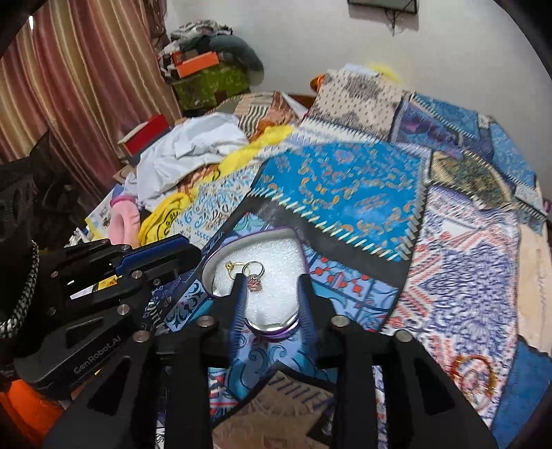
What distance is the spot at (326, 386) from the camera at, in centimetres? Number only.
11.4
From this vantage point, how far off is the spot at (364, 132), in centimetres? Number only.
43.0
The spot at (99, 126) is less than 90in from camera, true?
Yes.
